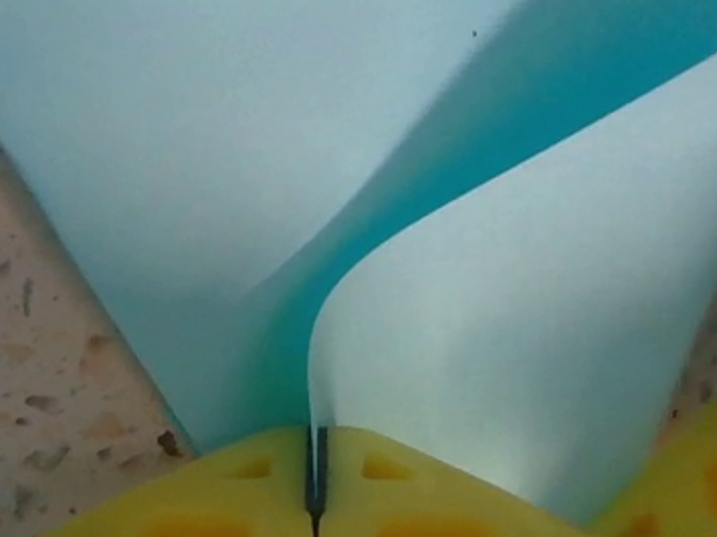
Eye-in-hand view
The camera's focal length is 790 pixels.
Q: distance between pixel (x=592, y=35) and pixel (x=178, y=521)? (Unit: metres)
0.075 m
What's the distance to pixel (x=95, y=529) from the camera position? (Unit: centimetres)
6.9 cm
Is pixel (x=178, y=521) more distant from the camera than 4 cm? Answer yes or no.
Yes
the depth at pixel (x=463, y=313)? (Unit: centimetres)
9.9 cm
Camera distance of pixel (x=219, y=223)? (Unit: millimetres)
84 mm
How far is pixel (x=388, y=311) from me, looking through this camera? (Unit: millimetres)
95 mm
